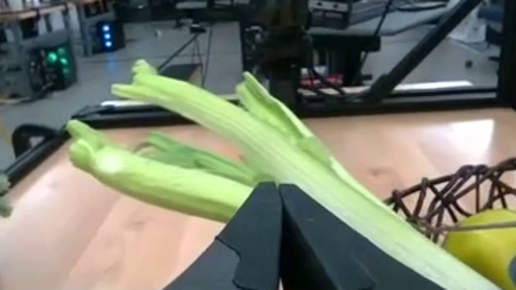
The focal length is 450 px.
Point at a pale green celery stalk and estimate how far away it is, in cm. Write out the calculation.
Location: (184, 190)
Edge pixels: (144, 200), (158, 162)
Apparent span = sqrt((158 - 144)^2 + (200 - 162)^2) = 40 px
Physical span: about 1.7 cm
Distance = focal length * physical span / apparent span = 450 * 1.7 / 40 = 19.1 cm
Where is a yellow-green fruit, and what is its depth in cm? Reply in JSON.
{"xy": [484, 250], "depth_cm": 23.0}
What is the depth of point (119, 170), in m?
0.192
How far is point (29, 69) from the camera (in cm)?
479.0
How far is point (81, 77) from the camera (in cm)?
527.2
